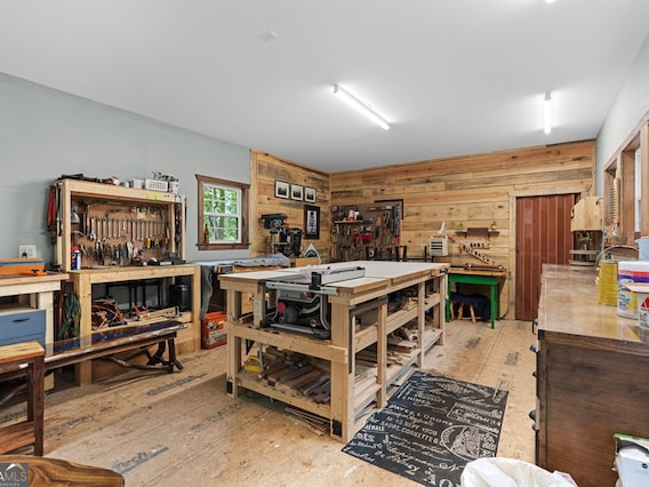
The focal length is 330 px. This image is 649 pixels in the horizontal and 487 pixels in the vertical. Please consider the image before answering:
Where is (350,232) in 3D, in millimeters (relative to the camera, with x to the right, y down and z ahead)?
(530, -226, 6928)

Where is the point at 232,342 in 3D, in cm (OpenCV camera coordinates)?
(-75, 80, 271)

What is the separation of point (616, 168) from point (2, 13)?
540 cm

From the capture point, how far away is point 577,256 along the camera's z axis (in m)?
4.98

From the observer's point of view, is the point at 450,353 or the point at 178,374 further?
the point at 450,353

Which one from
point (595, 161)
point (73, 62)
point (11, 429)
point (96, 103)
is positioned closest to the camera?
point (11, 429)

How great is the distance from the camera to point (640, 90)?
8.63 ft

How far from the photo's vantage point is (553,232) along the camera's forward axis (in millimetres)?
5250

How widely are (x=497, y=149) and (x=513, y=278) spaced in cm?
213

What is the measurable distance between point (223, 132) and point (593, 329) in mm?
4499

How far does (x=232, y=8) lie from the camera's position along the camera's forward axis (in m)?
2.17

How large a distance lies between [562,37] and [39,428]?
14.3ft

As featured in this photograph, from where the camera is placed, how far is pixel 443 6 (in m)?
2.16

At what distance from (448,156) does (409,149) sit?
2.91 feet

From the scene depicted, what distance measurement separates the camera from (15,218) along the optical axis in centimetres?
306

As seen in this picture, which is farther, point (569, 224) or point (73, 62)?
point (569, 224)

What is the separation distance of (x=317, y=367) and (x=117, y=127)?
3.42m

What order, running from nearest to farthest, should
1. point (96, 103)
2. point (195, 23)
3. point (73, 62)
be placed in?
1. point (195, 23)
2. point (73, 62)
3. point (96, 103)

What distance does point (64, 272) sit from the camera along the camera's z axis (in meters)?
3.10

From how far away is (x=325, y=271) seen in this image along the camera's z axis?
2354mm

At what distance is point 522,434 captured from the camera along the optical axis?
2.24 metres

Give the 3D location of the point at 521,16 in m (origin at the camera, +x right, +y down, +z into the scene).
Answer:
(1.33, -1.53, 2.26)
